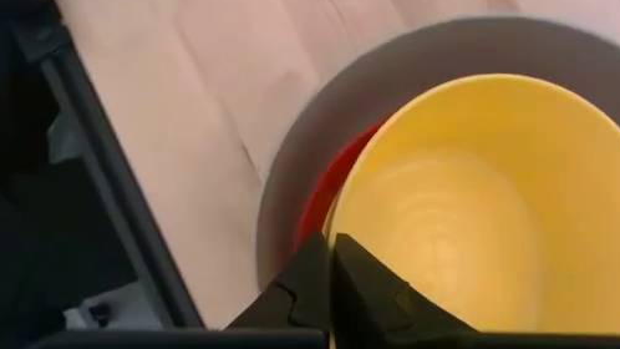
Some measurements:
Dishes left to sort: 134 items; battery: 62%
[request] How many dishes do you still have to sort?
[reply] 134 items
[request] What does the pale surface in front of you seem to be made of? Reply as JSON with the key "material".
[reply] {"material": "wood"}
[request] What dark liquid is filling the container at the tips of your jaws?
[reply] There is no dark liquid in it; the container looks empty.
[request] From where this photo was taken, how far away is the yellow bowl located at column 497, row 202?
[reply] 14.8 centimetres
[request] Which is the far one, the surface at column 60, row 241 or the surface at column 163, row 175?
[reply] the surface at column 60, row 241
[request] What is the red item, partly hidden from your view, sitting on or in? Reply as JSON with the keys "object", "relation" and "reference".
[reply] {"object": "red item", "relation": "on or in", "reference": "grey round dish"}
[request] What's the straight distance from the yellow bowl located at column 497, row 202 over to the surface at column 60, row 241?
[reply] 44.1 centimetres
